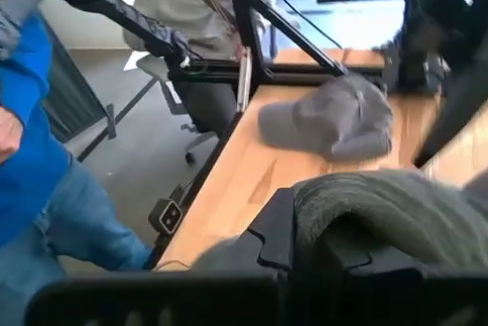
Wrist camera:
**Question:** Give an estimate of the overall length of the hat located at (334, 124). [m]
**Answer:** About 0.273 metres

